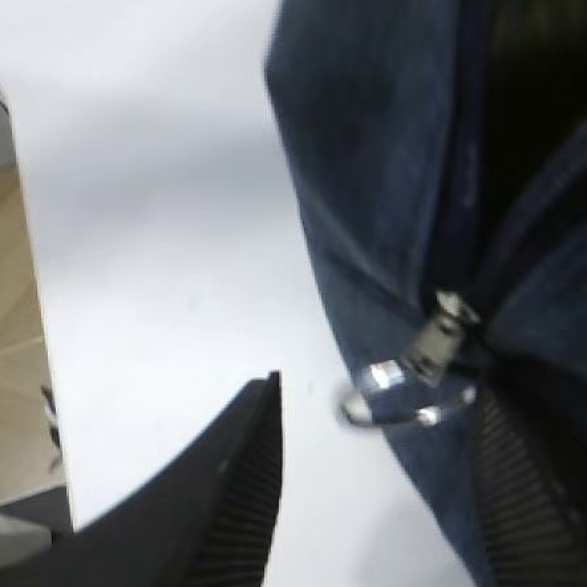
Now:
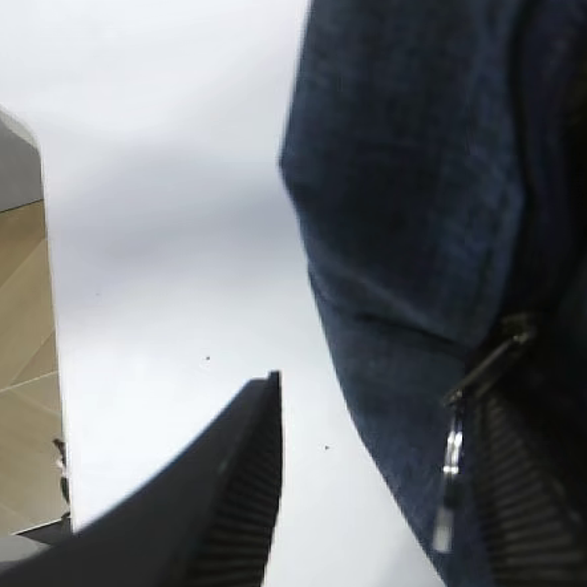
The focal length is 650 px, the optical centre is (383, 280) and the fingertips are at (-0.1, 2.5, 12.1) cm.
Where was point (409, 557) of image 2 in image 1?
[402, 501]
